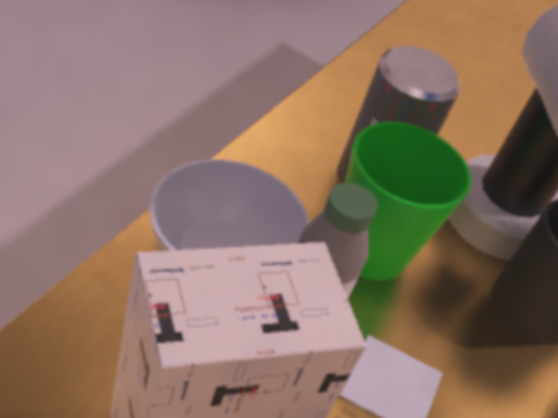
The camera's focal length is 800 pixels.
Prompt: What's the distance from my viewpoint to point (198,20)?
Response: 83.8 inches

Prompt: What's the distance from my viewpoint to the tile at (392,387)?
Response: 21.8 inches

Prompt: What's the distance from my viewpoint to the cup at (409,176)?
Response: 25.0 inches

